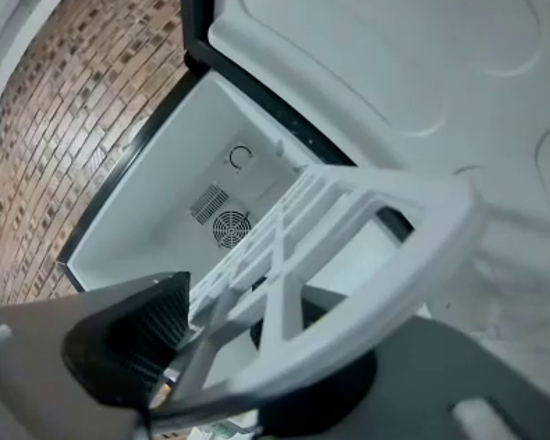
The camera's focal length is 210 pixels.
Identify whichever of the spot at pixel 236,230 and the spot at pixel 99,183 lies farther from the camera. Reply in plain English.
Looks like the spot at pixel 99,183.

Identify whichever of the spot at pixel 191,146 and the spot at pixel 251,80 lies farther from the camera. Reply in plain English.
Looks like the spot at pixel 191,146.

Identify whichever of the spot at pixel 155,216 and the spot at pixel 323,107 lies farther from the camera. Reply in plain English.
Looks like the spot at pixel 155,216.

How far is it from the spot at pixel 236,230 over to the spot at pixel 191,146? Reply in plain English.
~0.202 metres

